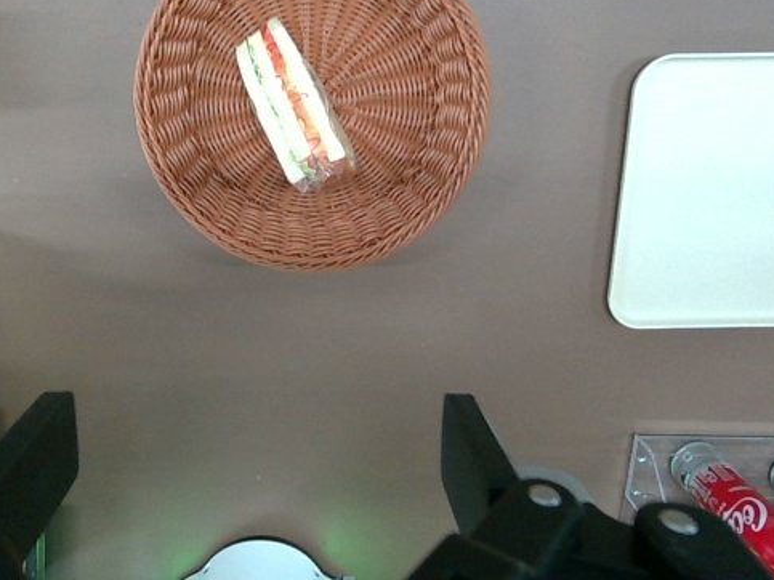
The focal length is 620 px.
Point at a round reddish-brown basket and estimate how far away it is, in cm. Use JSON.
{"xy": [411, 4], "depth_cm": 51.9}
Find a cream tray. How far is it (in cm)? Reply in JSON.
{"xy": [723, 186], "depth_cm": 58.1}
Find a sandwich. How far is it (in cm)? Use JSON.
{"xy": [292, 103], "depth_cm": 47.2}
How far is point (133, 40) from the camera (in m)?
0.55
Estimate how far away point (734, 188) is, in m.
0.58
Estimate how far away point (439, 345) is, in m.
0.63
